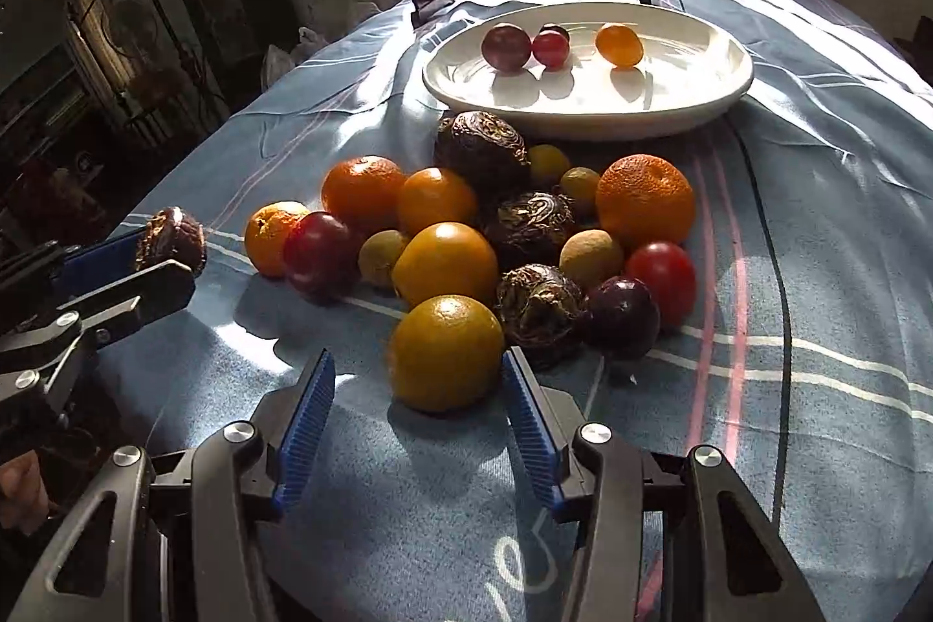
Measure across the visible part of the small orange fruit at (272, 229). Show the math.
Real size ≈ 3.9 cm
Opposite edges: (257, 269), (284, 201)
Size in the image = √((284 − 257)² + (269 − 201)²) = 73 px
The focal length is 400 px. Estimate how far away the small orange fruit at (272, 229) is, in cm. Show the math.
Distance from the camera = focal length × real size / size in the image = 400 × 3.9 / 73 = 21.4 cm
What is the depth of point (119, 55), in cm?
223.3
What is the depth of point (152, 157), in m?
2.72
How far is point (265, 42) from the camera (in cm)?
148.7
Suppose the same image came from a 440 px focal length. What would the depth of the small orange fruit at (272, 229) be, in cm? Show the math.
Distance from the camera = focal length × real size / size in the image = 440 × 3.9 / 73 = 23.5 cm
